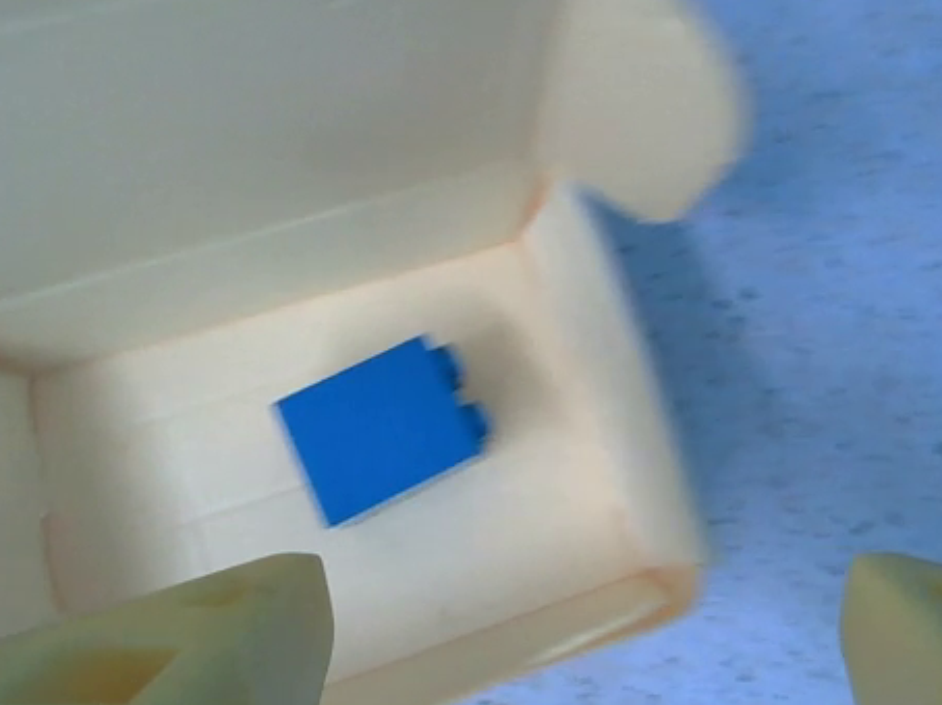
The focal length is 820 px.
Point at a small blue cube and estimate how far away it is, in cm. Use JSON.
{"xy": [384, 428], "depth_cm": 18.8}
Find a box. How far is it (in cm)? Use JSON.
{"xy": [272, 61], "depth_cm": 12.4}
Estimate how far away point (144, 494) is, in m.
0.209
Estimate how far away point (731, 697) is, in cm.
21.1
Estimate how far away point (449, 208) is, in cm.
20.2
